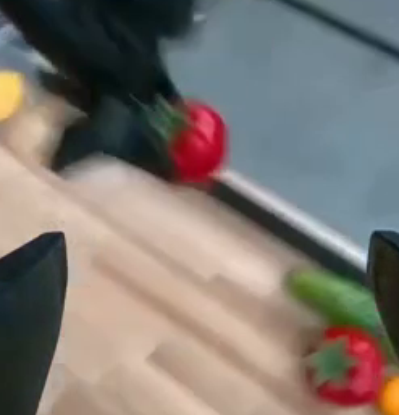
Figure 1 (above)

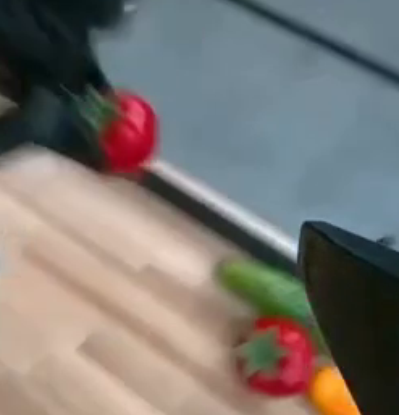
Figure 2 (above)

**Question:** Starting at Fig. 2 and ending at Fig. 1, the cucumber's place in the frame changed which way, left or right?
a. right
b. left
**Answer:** a.

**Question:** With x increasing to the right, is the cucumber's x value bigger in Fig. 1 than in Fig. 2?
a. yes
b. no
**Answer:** a.

